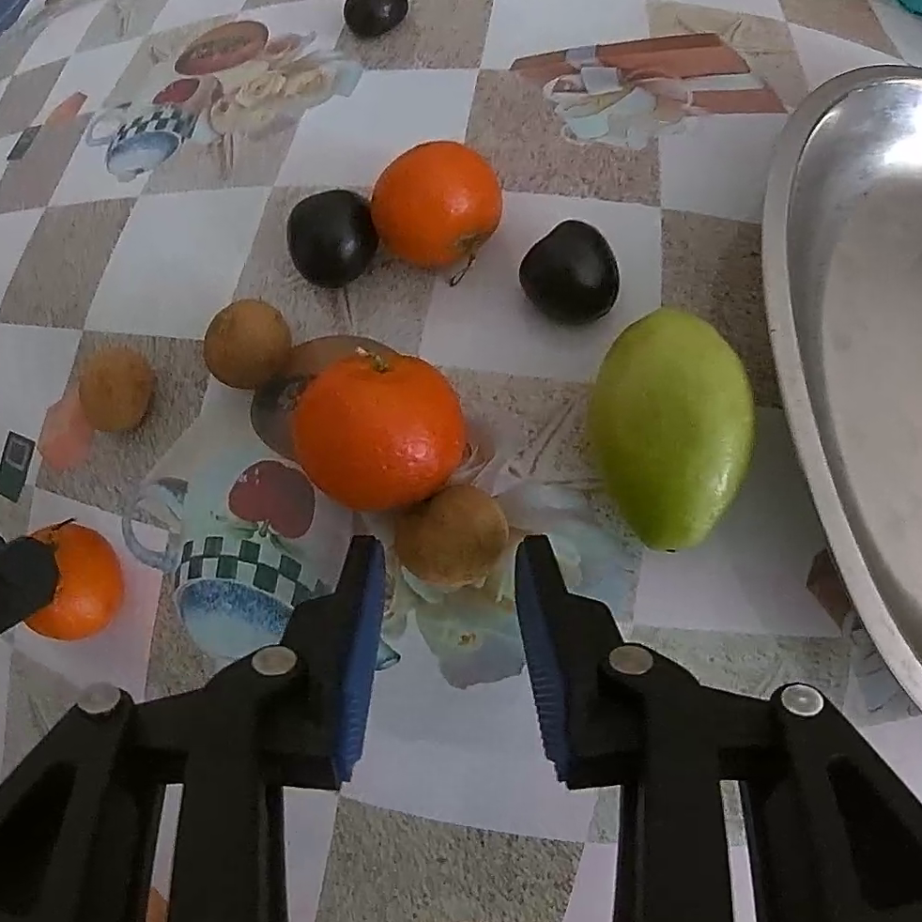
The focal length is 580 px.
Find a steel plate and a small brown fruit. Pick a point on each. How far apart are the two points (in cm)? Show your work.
Steel plate: pixel (868, 200), depth ≈ 14.9 cm
Small brown fruit: pixel (451, 533), depth ≈ 12.7 cm
Gap in the image plane ≈ 17.5 cm
Depth gap = 14.9 - 12.7 = 2.2 cm
Total distance = √(gap in the image plane² + depth gap²) = √(17.5² + 2.2²) = 17.6 cm
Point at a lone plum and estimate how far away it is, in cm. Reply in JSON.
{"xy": [375, 9], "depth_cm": 19.4}
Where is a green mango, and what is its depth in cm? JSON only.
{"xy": [671, 439], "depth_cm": 11.1}
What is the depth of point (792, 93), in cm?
16.9
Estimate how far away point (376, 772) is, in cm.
12.8
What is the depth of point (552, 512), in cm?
14.2
